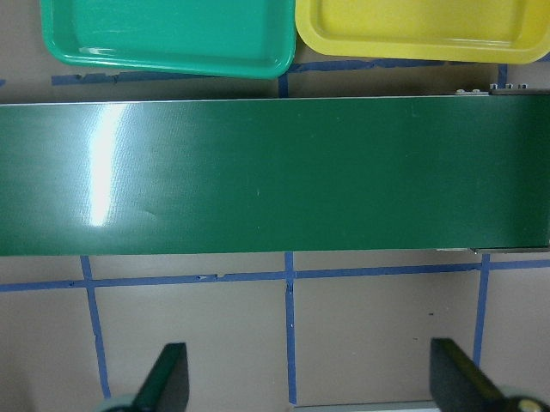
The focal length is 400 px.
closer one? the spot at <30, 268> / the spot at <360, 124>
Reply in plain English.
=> I'd say the spot at <360, 124>.
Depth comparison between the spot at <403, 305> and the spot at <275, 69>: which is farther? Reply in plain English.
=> The spot at <403, 305> is the more distant one.
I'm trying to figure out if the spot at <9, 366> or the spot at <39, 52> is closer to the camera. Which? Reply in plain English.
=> The spot at <39, 52>, it seems.
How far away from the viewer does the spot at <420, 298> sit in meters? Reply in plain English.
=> It's about 0.499m away.
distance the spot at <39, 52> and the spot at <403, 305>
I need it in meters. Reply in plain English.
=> Around 0.513m, point to point.
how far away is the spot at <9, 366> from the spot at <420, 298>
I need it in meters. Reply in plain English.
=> Straight line: 0.545m.
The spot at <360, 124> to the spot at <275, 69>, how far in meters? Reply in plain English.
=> It comes to 0.106m.
